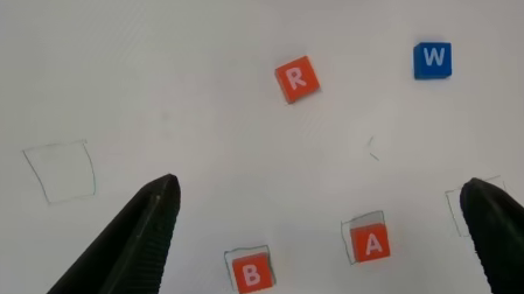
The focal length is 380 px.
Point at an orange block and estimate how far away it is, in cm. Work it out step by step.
Position in the image: (369, 237)
Edge pixels: (352, 246), (387, 239)
Size in pixels = √((387 − 352)² + (246 − 239)²) = 36 px
Real size ≈ 3.3 cm
Depth = focal length × real size / size in pixels = 380 × 3.3 / 36 = 34.8 cm
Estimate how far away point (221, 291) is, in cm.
34.0
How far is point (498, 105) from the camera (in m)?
0.363
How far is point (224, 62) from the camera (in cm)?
33.2
